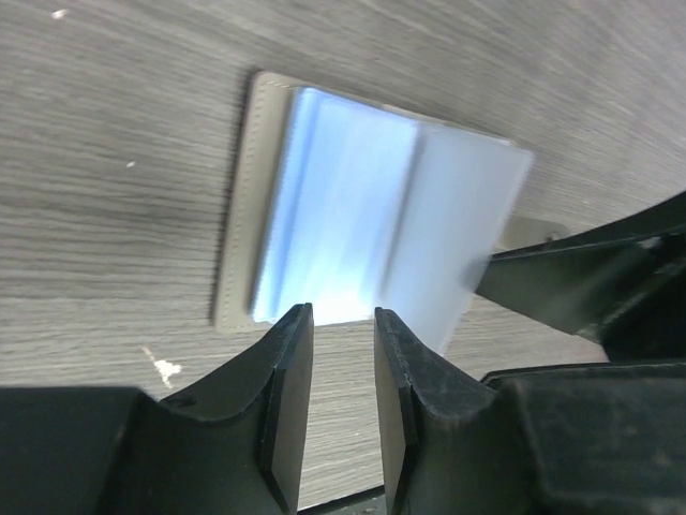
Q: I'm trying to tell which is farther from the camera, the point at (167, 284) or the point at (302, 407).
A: the point at (167, 284)
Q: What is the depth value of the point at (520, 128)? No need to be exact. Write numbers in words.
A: two hundred sixty-four millimetres
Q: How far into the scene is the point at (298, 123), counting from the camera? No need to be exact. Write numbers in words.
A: one hundred eighty-one millimetres
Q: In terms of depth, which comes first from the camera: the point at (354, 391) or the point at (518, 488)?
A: the point at (518, 488)
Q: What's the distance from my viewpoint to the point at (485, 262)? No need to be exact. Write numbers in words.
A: one hundred seventy-seven millimetres
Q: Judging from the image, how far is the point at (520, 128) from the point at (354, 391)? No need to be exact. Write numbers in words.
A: one hundred seventy-seven millimetres
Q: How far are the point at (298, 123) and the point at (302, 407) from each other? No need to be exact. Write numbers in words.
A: one hundred eight millimetres
